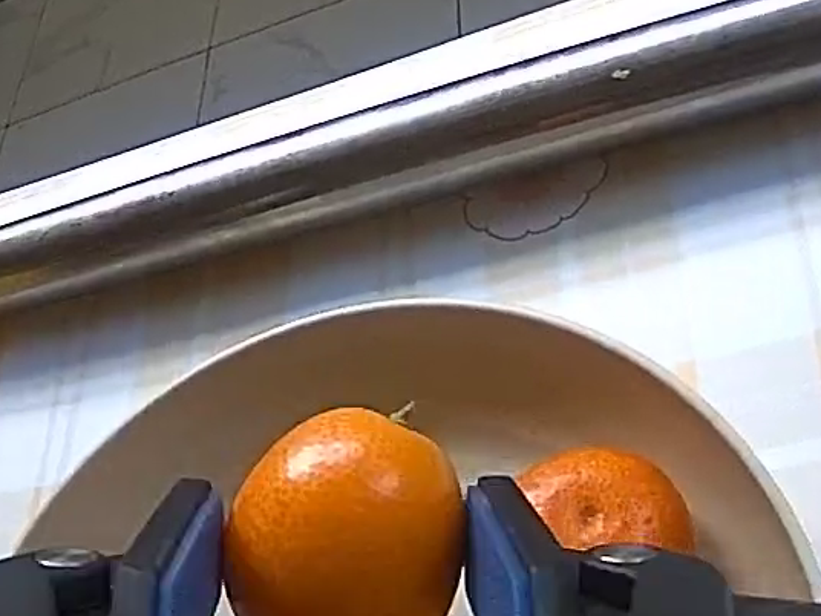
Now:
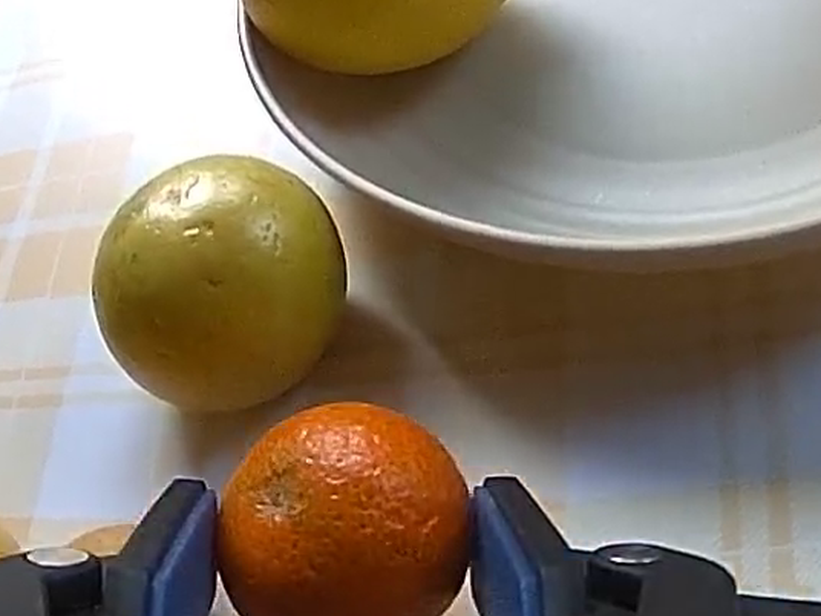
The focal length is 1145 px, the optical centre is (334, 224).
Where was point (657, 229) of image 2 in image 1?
out of view
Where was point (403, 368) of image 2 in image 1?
out of view
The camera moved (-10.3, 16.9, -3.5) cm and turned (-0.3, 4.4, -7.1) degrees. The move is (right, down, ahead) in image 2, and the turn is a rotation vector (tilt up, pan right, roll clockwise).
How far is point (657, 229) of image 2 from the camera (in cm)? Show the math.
In image 1: out of view, so can't triangulate
Depth by eye ≈ 20.3 cm
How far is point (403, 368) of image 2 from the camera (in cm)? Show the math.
In image 1: out of view, so can't triangulate
Depth by eye ≈ 21.0 cm
